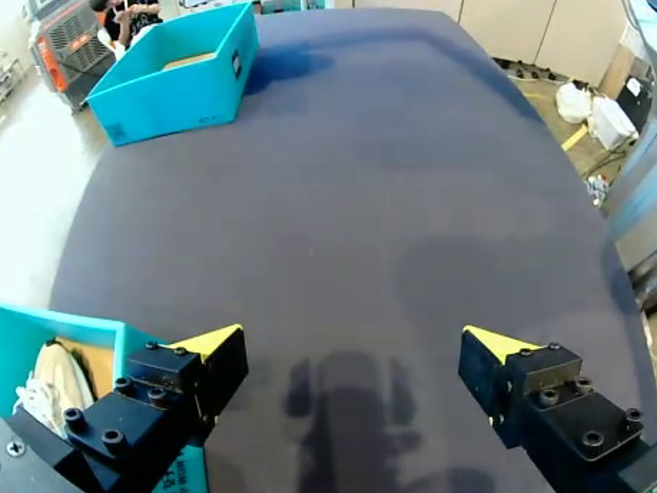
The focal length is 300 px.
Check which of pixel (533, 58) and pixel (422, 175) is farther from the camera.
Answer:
pixel (533, 58)
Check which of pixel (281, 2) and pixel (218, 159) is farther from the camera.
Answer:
pixel (281, 2)
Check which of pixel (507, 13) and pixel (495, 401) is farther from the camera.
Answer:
pixel (507, 13)
